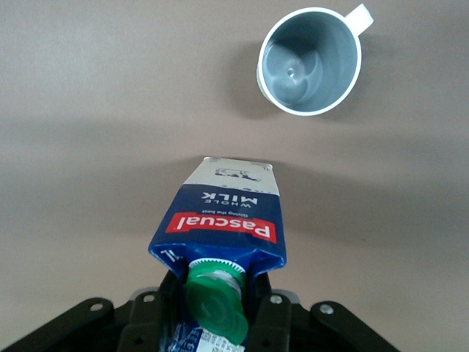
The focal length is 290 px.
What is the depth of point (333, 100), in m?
0.243
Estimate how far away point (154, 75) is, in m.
0.323
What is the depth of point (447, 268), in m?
0.384
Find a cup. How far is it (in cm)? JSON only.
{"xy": [310, 56], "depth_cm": 30.9}
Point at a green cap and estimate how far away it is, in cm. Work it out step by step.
Pixel: (212, 297)
Endpoints: (211, 261), (218, 334)
Size in pixels = √((218 − 211)² + (334 − 261)²) = 73 px
Physical size ≈ 3.3 cm
Depth = focal length × physical size ÷ size in pixels = 290 × 3.3 ÷ 73 = 13.1 cm
